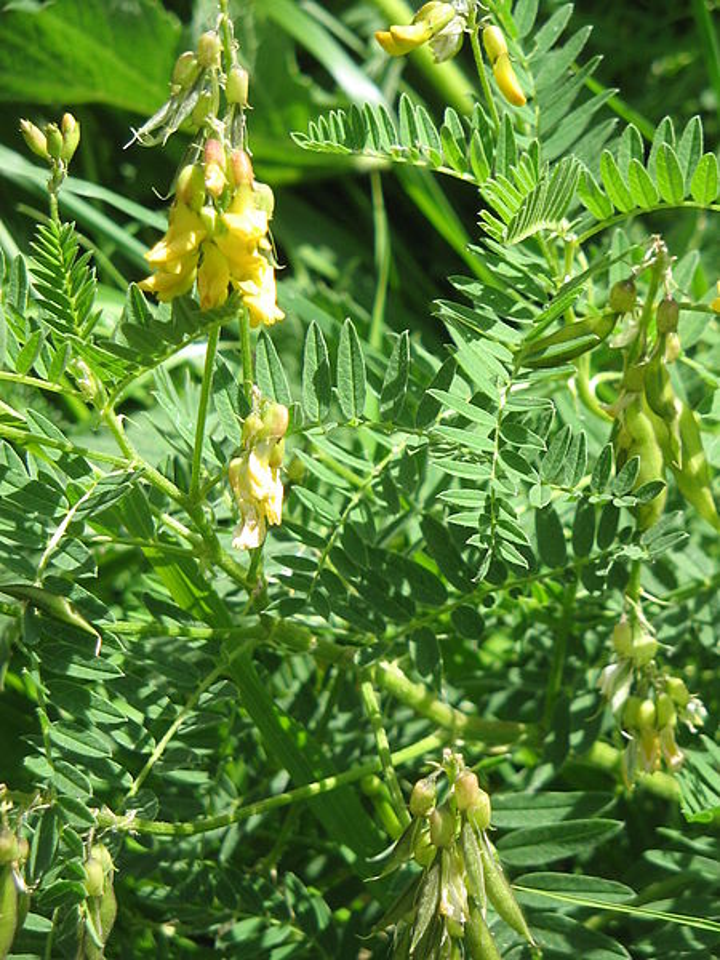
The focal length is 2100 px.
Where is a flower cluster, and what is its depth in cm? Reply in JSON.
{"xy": [450, 871], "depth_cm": 42.4}
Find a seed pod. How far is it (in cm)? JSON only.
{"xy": [501, 892], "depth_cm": 42.7}
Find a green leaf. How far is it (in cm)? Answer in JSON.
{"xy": [556, 840], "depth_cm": 48.8}
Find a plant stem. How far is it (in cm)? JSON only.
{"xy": [269, 802], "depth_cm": 46.4}
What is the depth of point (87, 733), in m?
0.449
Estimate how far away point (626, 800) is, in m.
0.572
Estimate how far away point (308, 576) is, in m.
0.488
